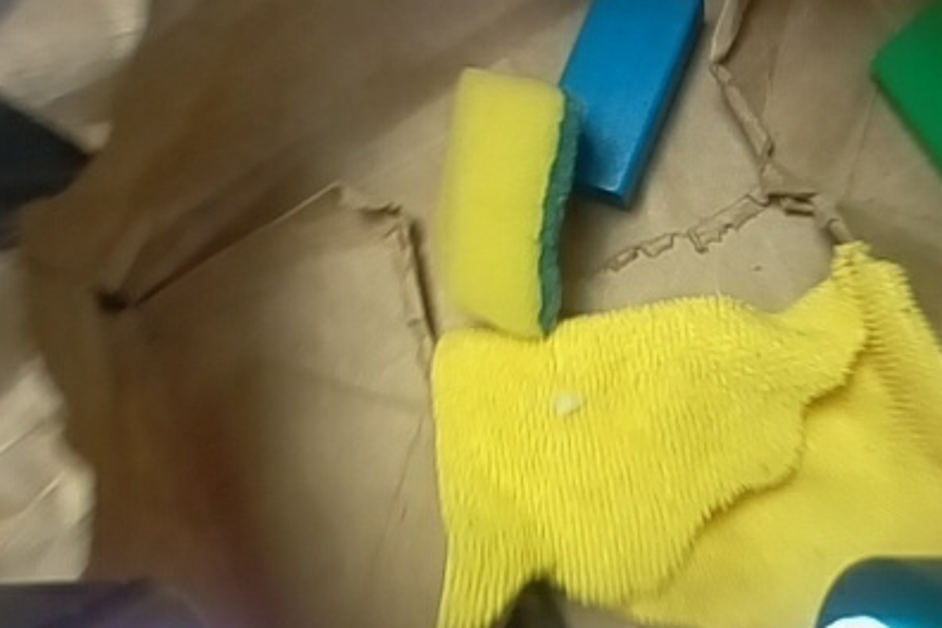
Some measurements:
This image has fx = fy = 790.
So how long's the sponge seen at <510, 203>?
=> ~2.5 inches
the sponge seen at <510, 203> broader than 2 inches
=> no
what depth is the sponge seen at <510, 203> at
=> ~7.6 inches
